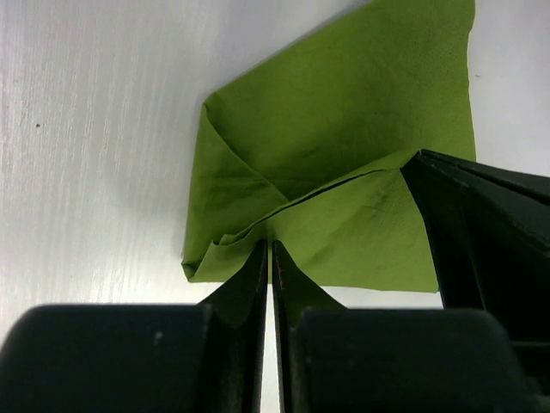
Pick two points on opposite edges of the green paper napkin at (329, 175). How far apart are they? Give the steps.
Physical size ~ 13.3 cm
Edges: (325, 284), (337, 21)
Size in the image = sqrt((337 - 325)**2 + (284 - 21)**2) = 263 px
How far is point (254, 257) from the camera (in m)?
0.124
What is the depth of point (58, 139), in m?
0.122
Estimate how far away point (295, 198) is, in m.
0.163
